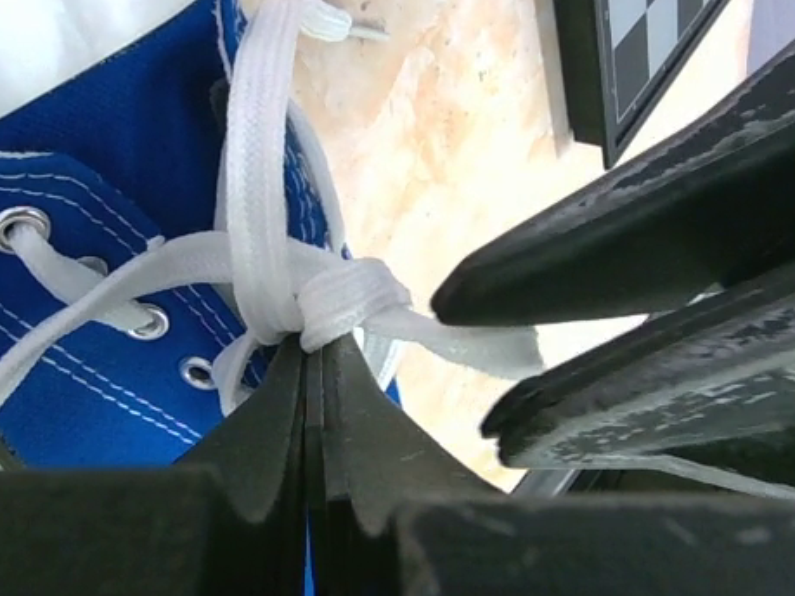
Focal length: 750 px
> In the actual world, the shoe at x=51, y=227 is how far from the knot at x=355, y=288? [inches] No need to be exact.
2 inches
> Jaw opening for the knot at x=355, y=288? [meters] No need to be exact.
0.01 meters
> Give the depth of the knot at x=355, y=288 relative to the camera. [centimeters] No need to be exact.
13 centimeters
